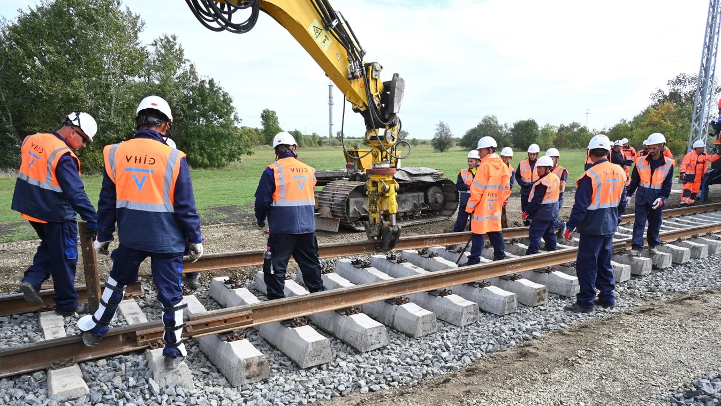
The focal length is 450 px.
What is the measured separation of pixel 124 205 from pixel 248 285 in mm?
2788

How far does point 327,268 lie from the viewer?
674 centimetres

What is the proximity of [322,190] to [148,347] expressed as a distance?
672 cm

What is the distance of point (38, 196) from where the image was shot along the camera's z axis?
4418 mm

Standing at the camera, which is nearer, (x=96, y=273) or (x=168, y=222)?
(x=168, y=222)

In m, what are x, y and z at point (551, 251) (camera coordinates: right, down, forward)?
(2.84, 0.72, 6.73)

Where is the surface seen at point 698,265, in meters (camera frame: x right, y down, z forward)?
(5.54, 1.02, 7.43)

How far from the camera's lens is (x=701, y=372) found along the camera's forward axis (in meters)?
3.84

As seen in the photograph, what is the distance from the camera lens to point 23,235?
9.22 meters

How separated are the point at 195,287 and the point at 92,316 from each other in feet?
7.13

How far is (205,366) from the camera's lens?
3.84m

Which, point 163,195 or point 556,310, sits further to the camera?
point 556,310

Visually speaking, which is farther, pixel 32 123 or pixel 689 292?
pixel 32 123

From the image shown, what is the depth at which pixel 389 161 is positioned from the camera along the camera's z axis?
7051mm

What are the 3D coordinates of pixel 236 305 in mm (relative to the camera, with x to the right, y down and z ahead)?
(-1296, 1074, 4746)

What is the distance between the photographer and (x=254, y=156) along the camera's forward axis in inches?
1923

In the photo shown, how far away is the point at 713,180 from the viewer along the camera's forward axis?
14.4 metres

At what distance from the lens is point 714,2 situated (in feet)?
62.7

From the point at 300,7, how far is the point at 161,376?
4.80m

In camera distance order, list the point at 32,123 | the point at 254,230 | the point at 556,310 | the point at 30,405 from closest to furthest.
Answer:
the point at 30,405
the point at 556,310
the point at 254,230
the point at 32,123

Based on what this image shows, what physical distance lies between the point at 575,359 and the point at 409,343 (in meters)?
1.48

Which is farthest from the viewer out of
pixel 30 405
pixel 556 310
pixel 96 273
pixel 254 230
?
pixel 254 230

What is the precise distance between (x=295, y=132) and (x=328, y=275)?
200ft
